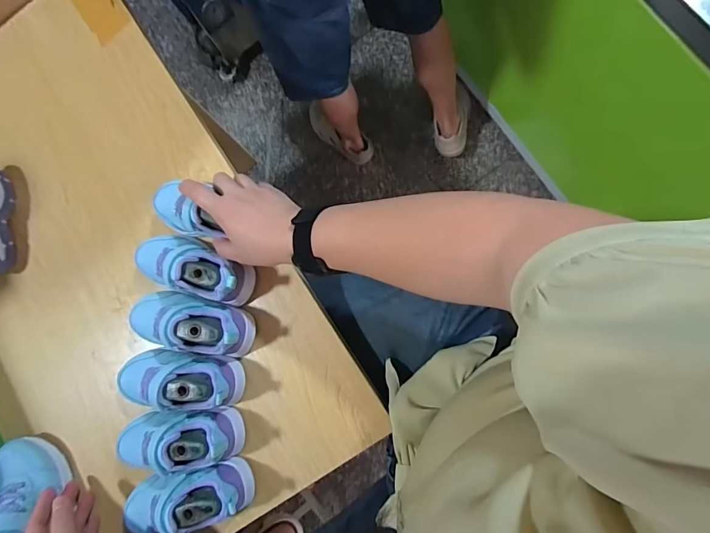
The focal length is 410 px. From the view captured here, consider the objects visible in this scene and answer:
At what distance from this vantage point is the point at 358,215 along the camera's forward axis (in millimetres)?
355

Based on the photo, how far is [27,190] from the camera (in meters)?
0.57

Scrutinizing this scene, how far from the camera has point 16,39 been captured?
585mm

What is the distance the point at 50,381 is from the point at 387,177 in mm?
1006

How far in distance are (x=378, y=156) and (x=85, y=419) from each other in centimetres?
102.9

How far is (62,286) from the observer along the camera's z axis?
1.798ft

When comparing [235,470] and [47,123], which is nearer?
[235,470]

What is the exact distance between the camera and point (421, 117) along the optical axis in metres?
1.26

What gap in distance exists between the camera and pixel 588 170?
994mm

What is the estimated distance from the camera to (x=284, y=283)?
0.51 meters

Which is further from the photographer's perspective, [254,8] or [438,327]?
[254,8]

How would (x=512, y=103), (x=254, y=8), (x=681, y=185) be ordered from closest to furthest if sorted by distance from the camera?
(x=254, y=8) → (x=681, y=185) → (x=512, y=103)

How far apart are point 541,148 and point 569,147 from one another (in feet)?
0.32

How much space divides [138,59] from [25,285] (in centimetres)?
35.8

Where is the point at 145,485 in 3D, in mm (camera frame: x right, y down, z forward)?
(-249, 259, 471)

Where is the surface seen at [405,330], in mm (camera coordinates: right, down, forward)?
(61, 78, 506)

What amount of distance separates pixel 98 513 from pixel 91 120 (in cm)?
52.3

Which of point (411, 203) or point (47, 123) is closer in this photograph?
point (411, 203)

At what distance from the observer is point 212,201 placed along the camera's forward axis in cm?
42.7

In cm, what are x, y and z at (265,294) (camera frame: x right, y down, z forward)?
(-11.4, 3.5, 51.3)

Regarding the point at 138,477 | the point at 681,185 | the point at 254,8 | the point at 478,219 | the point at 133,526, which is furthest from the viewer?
the point at 681,185

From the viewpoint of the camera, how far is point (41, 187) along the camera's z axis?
1.841 ft

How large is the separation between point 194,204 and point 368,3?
2.015 feet
